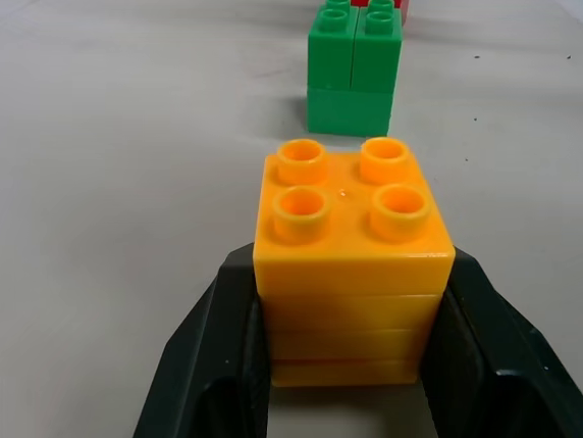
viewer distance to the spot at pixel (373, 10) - 0.150 m.
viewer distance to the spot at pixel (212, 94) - 0.177 m.
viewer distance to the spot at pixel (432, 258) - 0.064 m.
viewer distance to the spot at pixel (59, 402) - 0.081 m.
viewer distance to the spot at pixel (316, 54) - 0.140 m.
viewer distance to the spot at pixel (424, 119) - 0.158 m.
